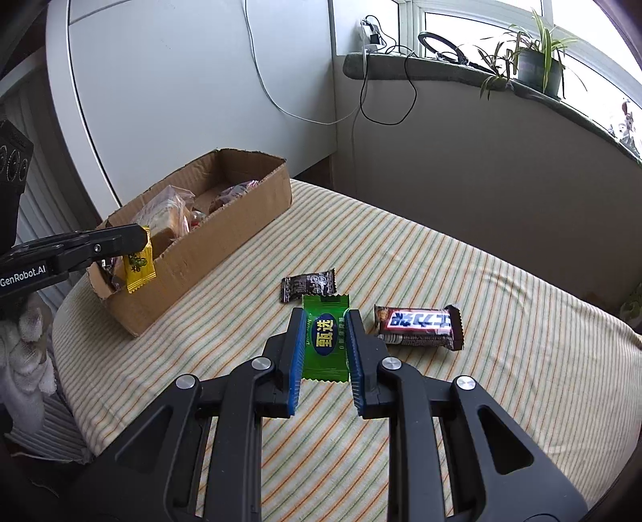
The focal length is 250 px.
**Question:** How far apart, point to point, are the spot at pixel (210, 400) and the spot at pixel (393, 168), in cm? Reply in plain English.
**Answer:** Measured point to point, the spot at pixel (210, 400) and the spot at pixel (393, 168) are 68.5 centimetres apart.

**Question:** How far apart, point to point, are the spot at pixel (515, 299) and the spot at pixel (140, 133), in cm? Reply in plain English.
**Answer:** Measured point to point, the spot at pixel (515, 299) and the spot at pixel (140, 133) are 54.3 centimetres apart.

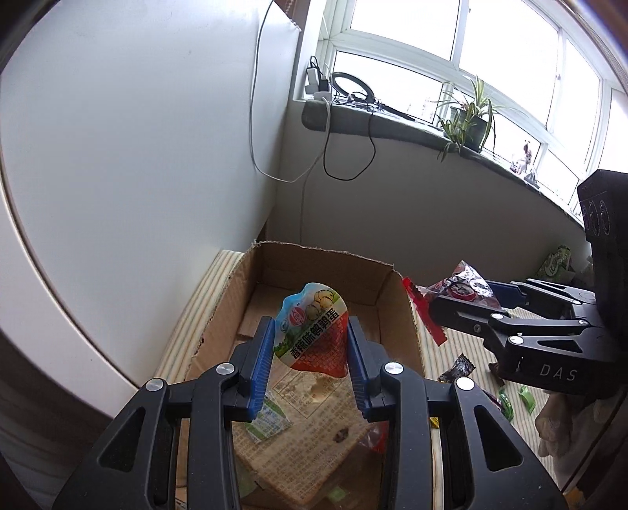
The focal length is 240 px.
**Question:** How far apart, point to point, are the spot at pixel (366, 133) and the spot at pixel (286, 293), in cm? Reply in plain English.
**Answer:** Measured point to point, the spot at pixel (366, 133) and the spot at pixel (286, 293) are 48.1 centimetres apart.

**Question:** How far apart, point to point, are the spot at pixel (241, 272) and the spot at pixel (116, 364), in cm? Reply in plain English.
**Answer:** Measured point to point, the spot at pixel (241, 272) and the spot at pixel (116, 364) are 15.0 centimetres apart.

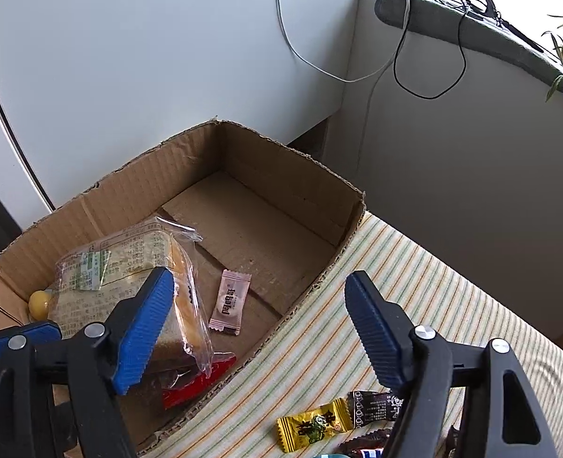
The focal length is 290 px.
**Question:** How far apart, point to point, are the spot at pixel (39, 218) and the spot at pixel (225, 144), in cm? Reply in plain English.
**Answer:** Measured point to point, the spot at pixel (39, 218) and the spot at pixel (225, 144) are 20.5 centimetres apart.

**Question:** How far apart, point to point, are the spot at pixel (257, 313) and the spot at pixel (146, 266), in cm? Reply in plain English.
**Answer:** Measured point to point, the spot at pixel (257, 313) and the spot at pixel (146, 266) are 8.7 centimetres apart.

